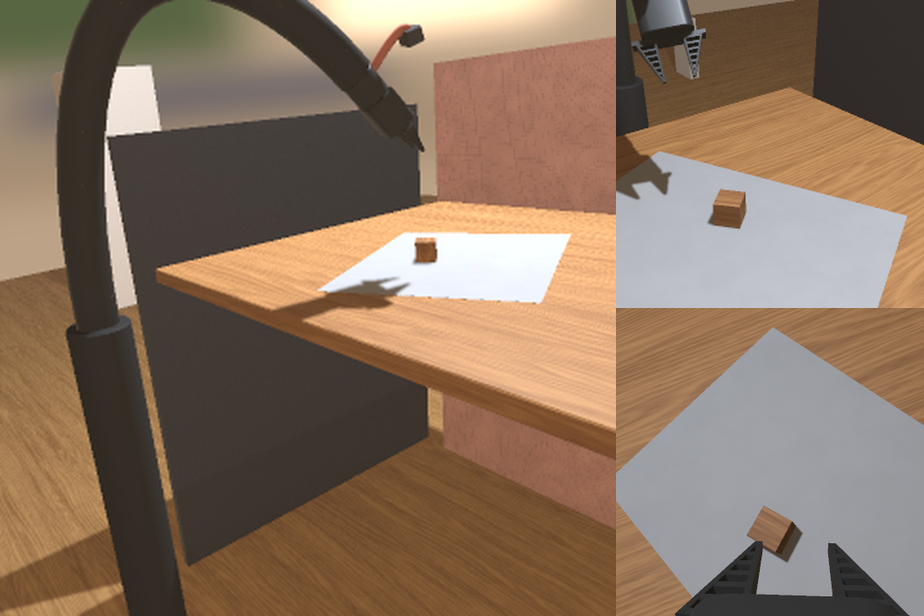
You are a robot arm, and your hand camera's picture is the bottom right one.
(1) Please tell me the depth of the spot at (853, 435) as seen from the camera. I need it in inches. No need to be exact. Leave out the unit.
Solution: 15
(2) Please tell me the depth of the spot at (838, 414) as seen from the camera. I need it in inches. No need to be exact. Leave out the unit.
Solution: 16
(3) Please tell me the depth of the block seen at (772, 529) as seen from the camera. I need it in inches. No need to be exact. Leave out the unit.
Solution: 13
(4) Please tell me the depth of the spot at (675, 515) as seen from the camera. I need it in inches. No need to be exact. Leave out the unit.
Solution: 15
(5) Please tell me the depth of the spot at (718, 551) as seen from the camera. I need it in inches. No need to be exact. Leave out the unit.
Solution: 14
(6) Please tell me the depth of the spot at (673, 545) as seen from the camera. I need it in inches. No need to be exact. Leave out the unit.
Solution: 15
